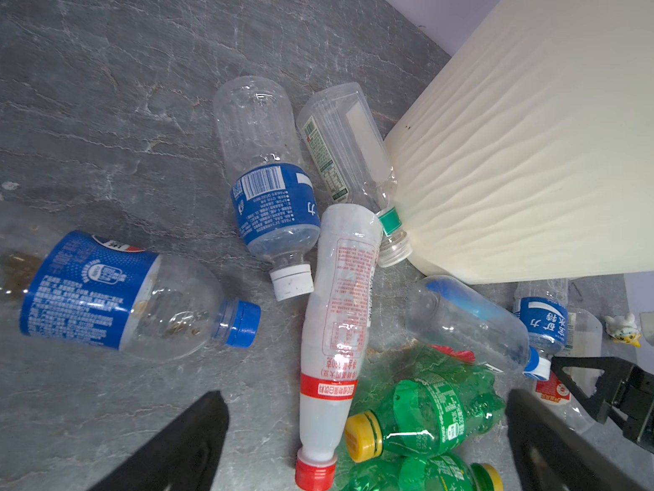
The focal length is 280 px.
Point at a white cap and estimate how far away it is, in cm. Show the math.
Location: (292, 280)
Endpoints: (273, 286), (312, 276)
Apparent size = √((312 - 273)² + (286 - 276)²) = 40 px
True size ≈ 2.9 cm
Depth = focal length · true size / apparent size = 280 · 2.9 / 40 = 20.3 cm
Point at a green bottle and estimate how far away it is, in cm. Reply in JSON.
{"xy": [440, 479], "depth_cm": 23.2}
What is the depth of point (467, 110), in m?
0.211
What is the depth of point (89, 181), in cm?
20.1
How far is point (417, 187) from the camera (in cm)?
26.8
